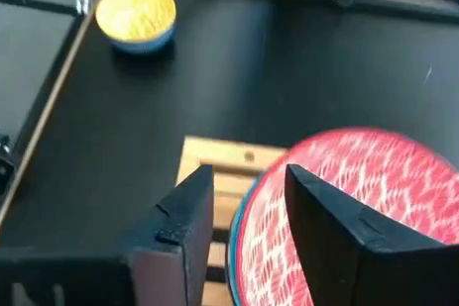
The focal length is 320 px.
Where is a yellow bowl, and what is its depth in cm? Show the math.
Location: (136, 11)
Edge pixels: (96, 16), (174, 16)
Size in the image = 174 - 96 = 78 px
Physical size: about 11.6 cm
Depth = focal length * physical size / size in the image = 320 * 11.6 / 78 = 47.6 cm
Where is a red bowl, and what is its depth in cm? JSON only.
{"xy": [390, 172], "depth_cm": 16.2}
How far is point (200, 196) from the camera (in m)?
0.080
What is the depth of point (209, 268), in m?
0.232
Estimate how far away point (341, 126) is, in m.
0.485
